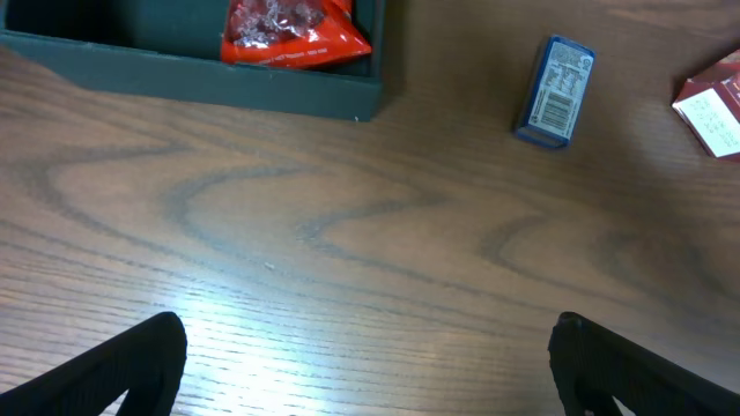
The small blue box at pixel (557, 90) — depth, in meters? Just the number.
0.277

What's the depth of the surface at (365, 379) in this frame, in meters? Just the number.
0.273

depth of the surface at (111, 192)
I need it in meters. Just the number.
0.263

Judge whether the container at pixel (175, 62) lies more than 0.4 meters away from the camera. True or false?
False.

